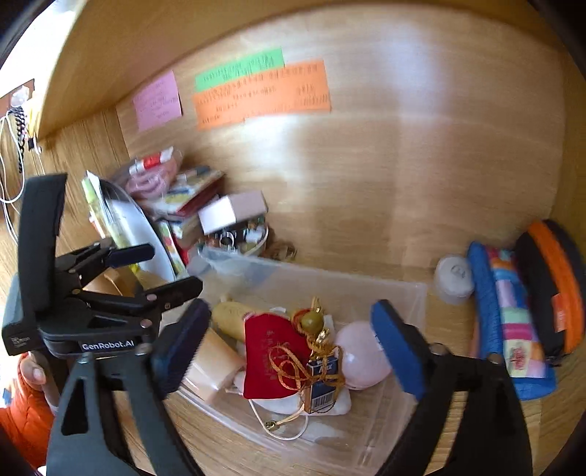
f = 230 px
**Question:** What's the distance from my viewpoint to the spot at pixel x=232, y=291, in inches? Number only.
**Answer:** 12.2

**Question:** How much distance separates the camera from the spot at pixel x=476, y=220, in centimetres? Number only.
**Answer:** 20.3

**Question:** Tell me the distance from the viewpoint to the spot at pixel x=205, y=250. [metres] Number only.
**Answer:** 0.305

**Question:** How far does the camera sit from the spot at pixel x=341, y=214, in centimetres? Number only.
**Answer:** 29.0

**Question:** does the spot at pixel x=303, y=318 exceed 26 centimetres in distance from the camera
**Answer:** no

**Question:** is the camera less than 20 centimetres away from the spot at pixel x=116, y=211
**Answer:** no

